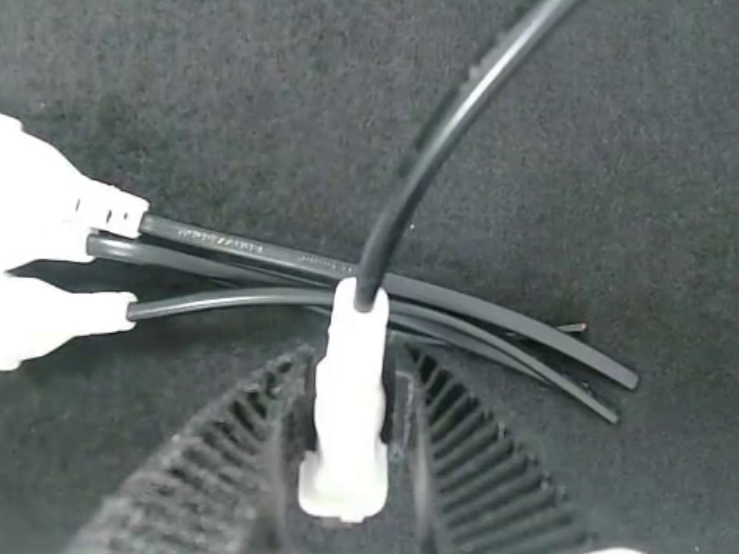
<question>What depth would a depth sensor at the camera report for the spot at pixel (358, 49) (inches)? Number only.</question>
<answer>7.5</answer>
<question>Which is farther from the spot the photo was taken from, the spot at pixel (214, 446) or the spot at pixel (614, 371)?</question>
<answer>spot at pixel (614, 371)</answer>
<question>What's the straight distance from the spot at pixel (521, 88) over to the spot at pixel (124, 286) (inches)? Number only.</question>
<answer>4.6</answer>
<question>Compute the norm of the vector from the spot at pixel (358, 49) to the spot at pixel (523, 192). Measure in inches. Number only.</question>
<answer>2.3</answer>
<question>How far from the spot at pixel (214, 446) is the spot at pixel (614, 371) (inches)? Number only.</question>
<answer>4.5</answer>
